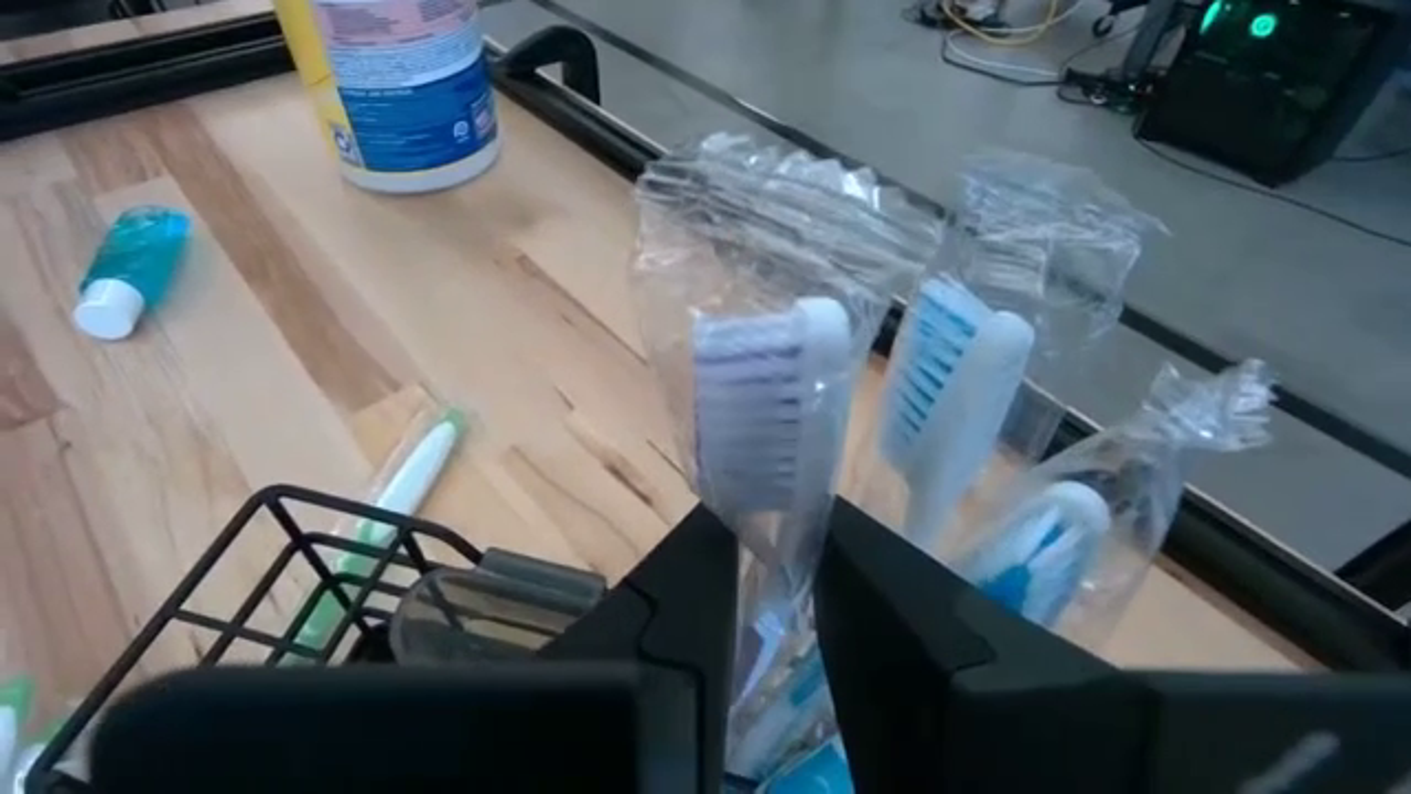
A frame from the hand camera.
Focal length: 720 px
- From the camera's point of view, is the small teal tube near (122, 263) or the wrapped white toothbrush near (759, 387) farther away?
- The small teal tube is farther.
